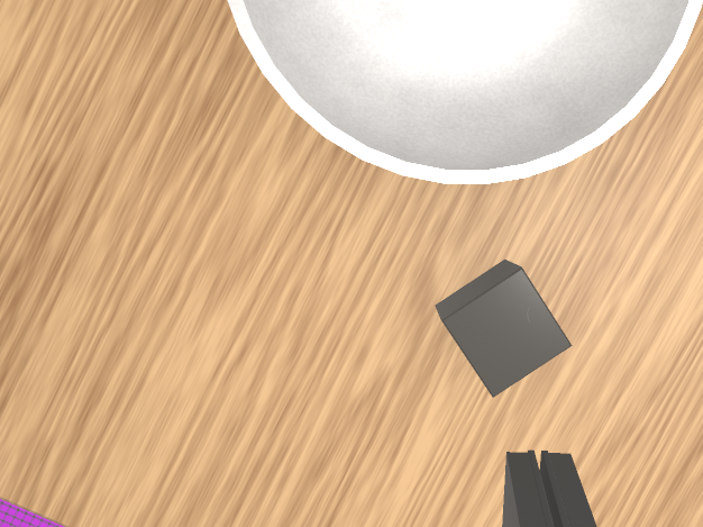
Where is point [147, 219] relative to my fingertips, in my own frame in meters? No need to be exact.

0.09 meters to the left, 0.02 meters up and 0.07 meters forward

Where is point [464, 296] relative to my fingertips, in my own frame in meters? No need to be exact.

0.01 meters to the left, 0.01 meters up and 0.06 meters forward

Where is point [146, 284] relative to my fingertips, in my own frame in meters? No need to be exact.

0.09 meters to the left, 0.01 meters up and 0.07 meters forward

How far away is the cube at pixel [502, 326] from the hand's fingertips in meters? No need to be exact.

0.05 meters

